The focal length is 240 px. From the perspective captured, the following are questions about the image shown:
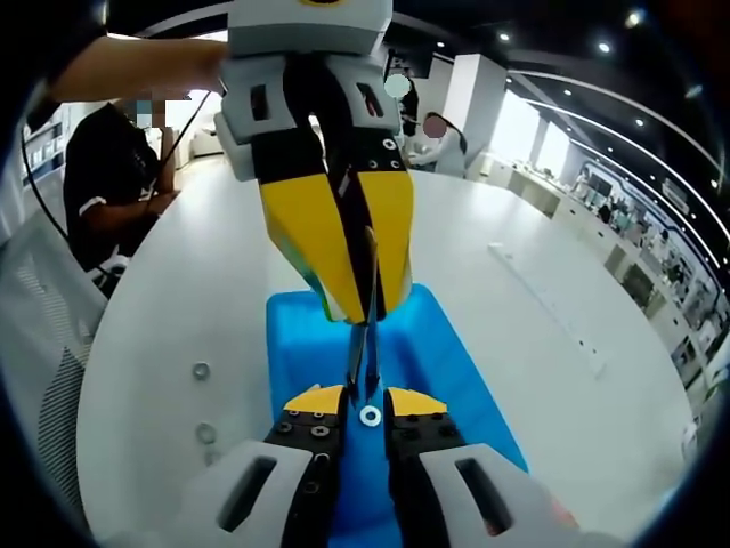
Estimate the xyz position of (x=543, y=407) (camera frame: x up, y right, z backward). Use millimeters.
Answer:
(-123, 170, -162)

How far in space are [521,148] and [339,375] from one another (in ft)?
17.745

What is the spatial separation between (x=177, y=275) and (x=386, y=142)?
26.5cm

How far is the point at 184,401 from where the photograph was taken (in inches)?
4.82

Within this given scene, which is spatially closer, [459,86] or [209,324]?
[209,324]

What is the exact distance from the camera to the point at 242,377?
6.02 inches

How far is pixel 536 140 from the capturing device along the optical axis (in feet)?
11.658

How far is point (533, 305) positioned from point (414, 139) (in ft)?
7.822

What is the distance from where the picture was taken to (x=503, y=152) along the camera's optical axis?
11.824 feet

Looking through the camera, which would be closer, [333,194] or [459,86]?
[333,194]

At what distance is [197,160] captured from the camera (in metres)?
2.938

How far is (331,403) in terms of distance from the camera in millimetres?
89

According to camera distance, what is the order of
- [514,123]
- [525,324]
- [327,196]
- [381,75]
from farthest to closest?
[514,123] → [525,324] → [381,75] → [327,196]

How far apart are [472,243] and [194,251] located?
0.422 m

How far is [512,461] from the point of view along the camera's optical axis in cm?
8.9

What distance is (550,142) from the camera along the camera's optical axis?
348.0 cm

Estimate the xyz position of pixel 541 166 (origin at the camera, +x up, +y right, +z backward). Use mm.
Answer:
(2478, 3790, -3822)
